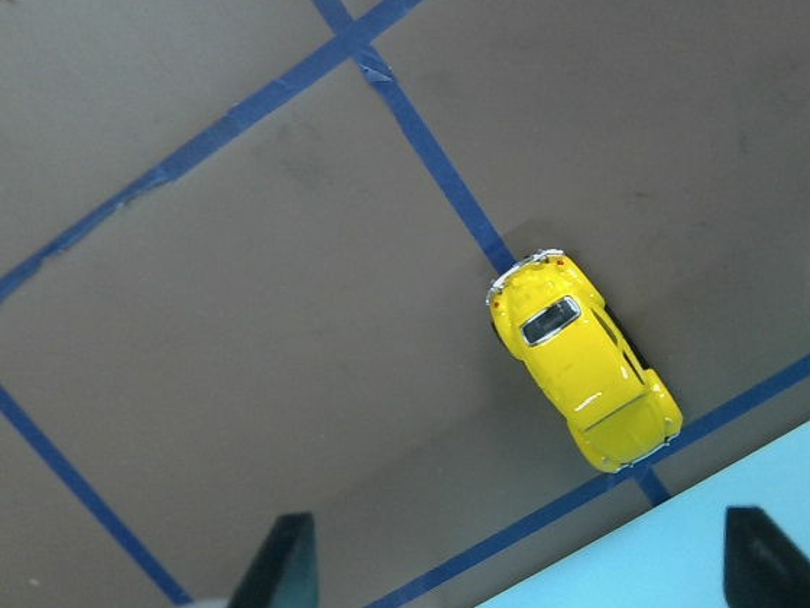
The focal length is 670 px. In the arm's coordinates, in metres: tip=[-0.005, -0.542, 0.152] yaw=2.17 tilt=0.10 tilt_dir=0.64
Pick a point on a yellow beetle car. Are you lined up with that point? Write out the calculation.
Yellow beetle car: at (554, 322)
Going straight down, the gripper lands at: (490, 335)
Error right in the image: about 0.025 m
Error up in the image: about 0.016 m
Image right, in the arm's axes = (cos(yaw), sin(yaw)) = (cos(2.17), sin(2.17)) = (-0.564, 0.826)
Image up, in the arm's axes = (-sin(yaw), cos(yaw)) = (-0.826, -0.564)
Move = error right * image right + error up * image up = 0.025 * (-0.564, 0.826) + 0.016 * (-0.826, -0.564) = (-0.027, 0.012) m
New position = tip + move = (-0.005, -0.542) + (-0.027, 0.012) = (-0.032, -0.530) m
Distance to move = sqrt((-0.027)^2 + 0.012^2) = 0.030 m
Lined up (within 0.02 m)? 0.030 >= 0.02, so no
